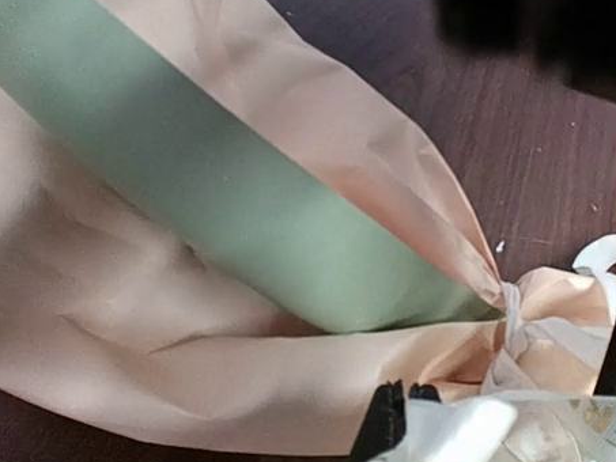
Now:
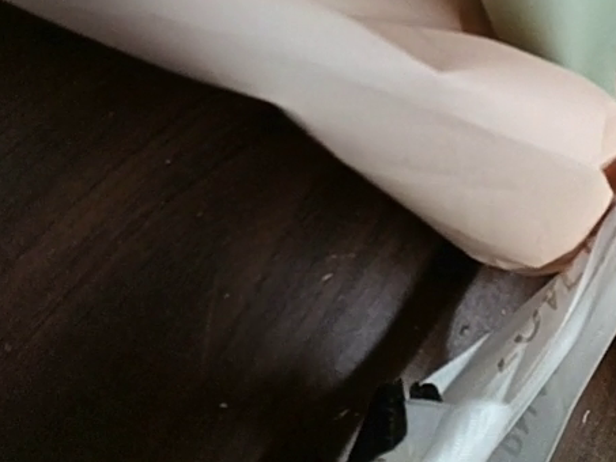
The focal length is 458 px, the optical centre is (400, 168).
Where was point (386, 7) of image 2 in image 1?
[234, 302]
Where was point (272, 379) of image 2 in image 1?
out of view
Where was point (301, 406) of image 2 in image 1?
out of view
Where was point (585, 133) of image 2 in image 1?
[366, 372]
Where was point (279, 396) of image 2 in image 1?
out of view
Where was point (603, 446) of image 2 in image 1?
out of view
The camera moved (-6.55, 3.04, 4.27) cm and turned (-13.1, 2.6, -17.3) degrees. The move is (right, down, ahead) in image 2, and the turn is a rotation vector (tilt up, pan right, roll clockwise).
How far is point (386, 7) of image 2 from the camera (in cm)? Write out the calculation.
Match in image 1: (234, 302)
Lens distortion: too large to triangulate
Depth ≈ 10.3 cm
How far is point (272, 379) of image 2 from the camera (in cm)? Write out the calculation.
Match in image 1: out of view, so can't triangulate
Depth ≈ 9.9 cm
